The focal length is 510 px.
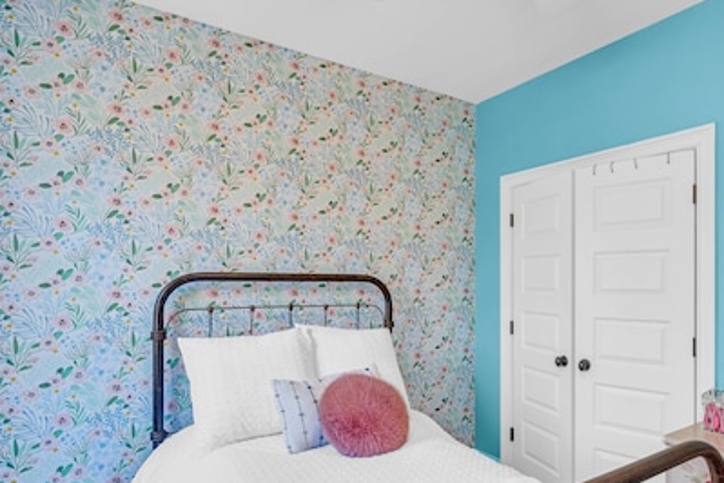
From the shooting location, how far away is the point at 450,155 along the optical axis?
3580mm

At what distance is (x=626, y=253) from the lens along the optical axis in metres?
2.54

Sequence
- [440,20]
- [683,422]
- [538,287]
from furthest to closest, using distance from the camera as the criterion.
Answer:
[538,287] > [440,20] > [683,422]

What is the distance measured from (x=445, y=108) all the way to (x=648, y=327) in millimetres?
1969

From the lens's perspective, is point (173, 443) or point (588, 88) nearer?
point (173, 443)

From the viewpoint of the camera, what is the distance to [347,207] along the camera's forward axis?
3.15 meters

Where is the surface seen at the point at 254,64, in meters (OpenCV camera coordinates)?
(-0.55, -0.93, 2.93)

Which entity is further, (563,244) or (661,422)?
(563,244)

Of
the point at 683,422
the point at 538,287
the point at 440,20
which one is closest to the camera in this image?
the point at 683,422

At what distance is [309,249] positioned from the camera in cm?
301

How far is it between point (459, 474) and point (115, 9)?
2.55m

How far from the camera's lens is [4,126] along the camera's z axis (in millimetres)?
2377

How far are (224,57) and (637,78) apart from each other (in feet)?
7.00

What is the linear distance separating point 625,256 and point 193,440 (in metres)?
2.24

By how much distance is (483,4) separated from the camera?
245 centimetres

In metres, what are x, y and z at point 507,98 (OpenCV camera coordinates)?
(0.99, -0.94, 3.43)

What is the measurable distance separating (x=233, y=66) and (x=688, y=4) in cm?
225

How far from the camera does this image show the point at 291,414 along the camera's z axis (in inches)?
83.6

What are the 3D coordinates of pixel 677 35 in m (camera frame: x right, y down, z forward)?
(1.52, -0.98, 2.40)

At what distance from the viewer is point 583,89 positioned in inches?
113

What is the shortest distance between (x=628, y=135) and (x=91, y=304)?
274 cm

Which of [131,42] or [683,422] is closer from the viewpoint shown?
[683,422]

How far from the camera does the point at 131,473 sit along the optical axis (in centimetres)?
247
